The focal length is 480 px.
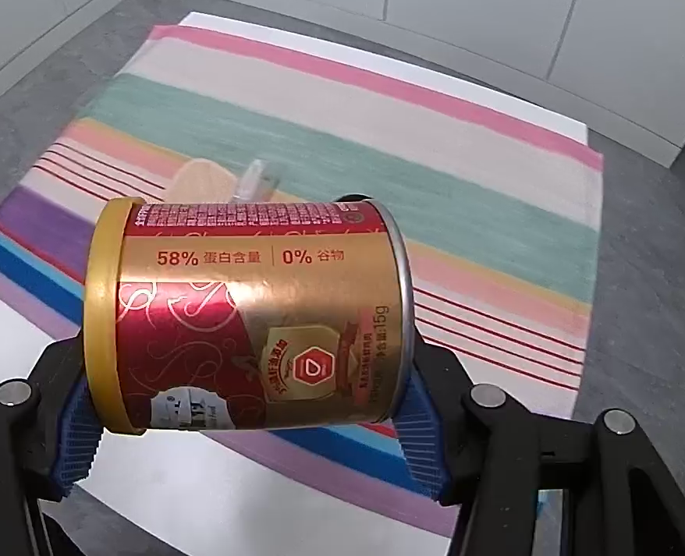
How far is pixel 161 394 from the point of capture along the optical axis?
87 millimetres

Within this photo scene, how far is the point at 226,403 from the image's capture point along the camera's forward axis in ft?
0.30

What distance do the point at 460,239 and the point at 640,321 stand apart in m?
0.75

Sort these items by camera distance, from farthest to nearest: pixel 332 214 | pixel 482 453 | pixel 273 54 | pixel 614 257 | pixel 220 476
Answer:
pixel 614 257, pixel 273 54, pixel 220 476, pixel 332 214, pixel 482 453

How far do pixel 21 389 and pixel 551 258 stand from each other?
431 millimetres

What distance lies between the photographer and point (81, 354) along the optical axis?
0.09 metres

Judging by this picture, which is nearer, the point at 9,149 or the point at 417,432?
the point at 417,432

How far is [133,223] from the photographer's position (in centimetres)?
9.0

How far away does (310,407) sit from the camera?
0.10m

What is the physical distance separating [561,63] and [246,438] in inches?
44.34

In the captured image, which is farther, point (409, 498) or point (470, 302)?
point (470, 302)

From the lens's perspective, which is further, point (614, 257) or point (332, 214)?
point (614, 257)

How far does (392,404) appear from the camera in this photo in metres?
0.10

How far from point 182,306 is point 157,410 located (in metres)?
0.02

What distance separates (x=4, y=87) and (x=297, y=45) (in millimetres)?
1111

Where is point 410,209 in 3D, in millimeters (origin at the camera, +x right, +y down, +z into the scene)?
(63, -61, 434)

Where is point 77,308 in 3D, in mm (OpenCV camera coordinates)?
(-219, 34, 362)

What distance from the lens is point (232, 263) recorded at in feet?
0.29

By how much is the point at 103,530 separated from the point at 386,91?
788mm

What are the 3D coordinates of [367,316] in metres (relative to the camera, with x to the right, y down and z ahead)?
(0.005, 0.008, 0.094)

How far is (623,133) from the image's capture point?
110.1 centimetres

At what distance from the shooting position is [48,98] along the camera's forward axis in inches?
42.54

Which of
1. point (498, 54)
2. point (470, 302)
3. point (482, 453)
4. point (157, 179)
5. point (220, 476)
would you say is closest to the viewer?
point (482, 453)
